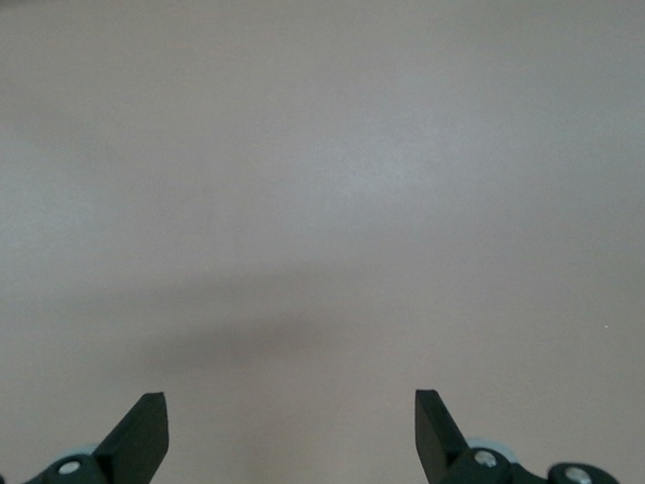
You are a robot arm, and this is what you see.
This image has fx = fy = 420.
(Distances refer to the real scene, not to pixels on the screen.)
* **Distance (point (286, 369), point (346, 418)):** 122 mm.
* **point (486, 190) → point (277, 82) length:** 346 mm.
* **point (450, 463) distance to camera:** 113 mm.
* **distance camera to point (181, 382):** 656 mm.
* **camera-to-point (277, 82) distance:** 615 mm.
